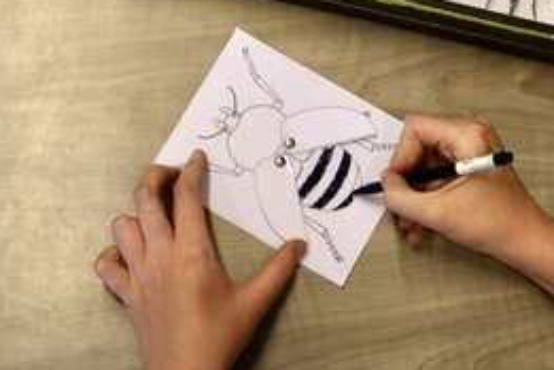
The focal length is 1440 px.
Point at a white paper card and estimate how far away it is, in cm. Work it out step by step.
Pixel: (287, 154)
Edges: (209, 73), (368, 239)
Size in pixels = sqrt((368 - 209)^2 + (239 - 73)^2) = 230 px
Physical size ≈ 15.1 cm
Depth = focal length * physical size / size in pixels = 1440 * 15.1 / 230 = 94.5 cm
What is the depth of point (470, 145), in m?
0.918
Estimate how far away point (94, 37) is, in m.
0.964
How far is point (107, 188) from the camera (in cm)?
93.4
